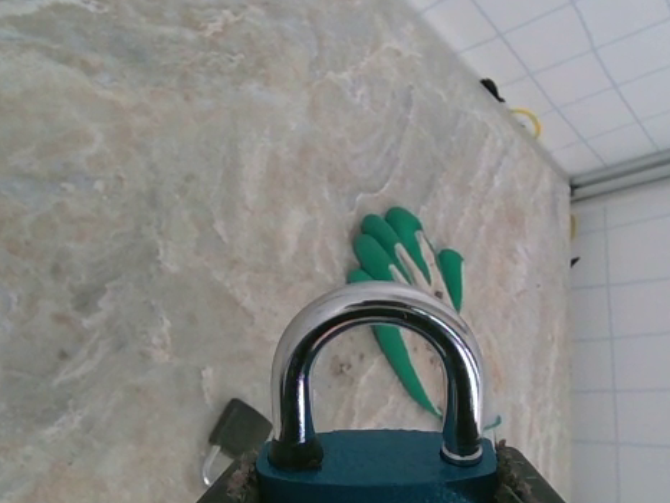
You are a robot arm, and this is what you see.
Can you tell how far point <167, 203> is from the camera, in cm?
The depth is 32.9 centimeters.

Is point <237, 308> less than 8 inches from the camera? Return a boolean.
False

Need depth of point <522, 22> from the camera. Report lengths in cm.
59.4 centimeters from the camera.

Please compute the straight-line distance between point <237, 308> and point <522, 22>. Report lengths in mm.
It's about 450 millimeters.

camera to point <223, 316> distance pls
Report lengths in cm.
I'd estimate 33.9 centimeters.

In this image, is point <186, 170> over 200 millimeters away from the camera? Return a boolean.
True

